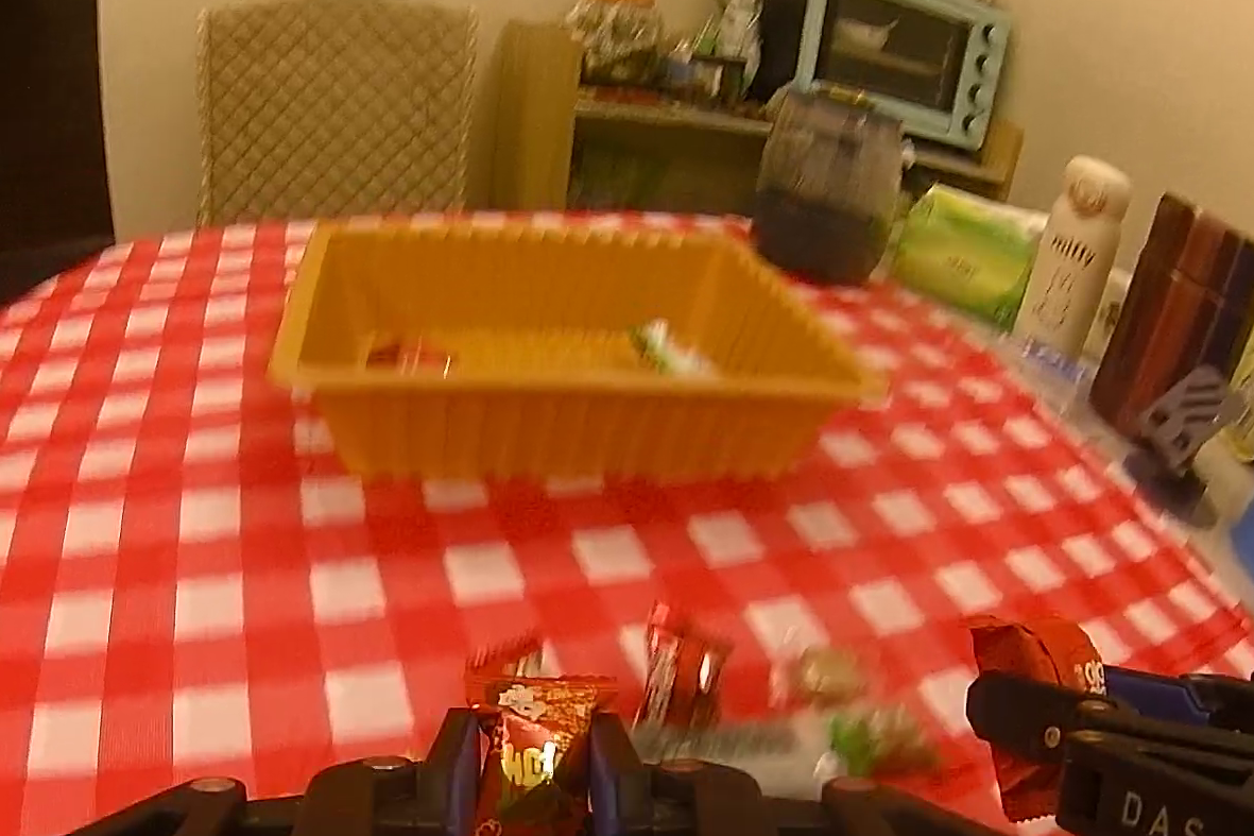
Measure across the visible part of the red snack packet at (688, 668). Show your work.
Actual size ≈ 2.5 cm
Endpoints: (648, 663), (721, 673)
Size in the image = √((721 − 648)² + (673 − 663)²) = 74 px
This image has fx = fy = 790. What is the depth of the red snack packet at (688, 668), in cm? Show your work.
Distance from the camera = focal length × actual size / size in the image = 790 × 2.5 / 74 = 26.7 cm
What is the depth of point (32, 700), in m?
0.243
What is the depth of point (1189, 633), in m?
0.323
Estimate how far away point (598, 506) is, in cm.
35.9
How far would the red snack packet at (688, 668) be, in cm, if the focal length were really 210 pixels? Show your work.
Distance from the camera = focal length × actual size / size in the image = 210 × 2.5 / 74 = 7.1 cm
